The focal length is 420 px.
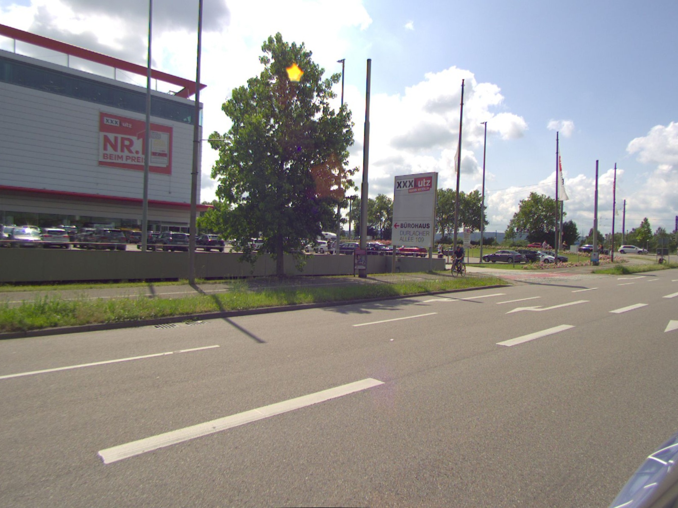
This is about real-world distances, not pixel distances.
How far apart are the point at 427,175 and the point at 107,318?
19.8 m

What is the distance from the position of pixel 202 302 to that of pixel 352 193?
9.41m

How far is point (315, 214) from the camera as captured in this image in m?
16.2

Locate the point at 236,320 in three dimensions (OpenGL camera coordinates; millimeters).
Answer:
(-2258, -1408, -9196)

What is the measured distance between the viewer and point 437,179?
24436 millimetres

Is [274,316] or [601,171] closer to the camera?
[274,316]

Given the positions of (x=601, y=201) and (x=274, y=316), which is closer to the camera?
(x=274, y=316)

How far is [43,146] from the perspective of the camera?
59327mm

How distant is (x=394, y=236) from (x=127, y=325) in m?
19.8

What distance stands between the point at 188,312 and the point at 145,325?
1025 millimetres

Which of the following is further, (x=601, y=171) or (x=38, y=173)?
(x=38, y=173)

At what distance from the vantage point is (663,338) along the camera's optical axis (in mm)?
7501

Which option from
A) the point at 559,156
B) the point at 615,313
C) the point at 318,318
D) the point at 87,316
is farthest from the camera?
the point at 559,156

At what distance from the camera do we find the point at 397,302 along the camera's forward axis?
497 inches

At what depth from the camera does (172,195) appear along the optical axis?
7223cm

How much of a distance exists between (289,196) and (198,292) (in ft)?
26.9

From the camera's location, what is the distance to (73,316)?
8123 mm

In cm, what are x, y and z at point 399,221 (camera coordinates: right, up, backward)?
(374, 193, -2613)

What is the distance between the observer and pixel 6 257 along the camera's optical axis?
1612 centimetres

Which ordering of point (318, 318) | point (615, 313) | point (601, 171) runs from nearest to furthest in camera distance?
point (318, 318) < point (615, 313) < point (601, 171)

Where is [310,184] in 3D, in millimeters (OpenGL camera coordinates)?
(-1084, 2549, -15933)

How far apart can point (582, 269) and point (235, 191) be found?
27390 mm

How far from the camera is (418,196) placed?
2505 centimetres
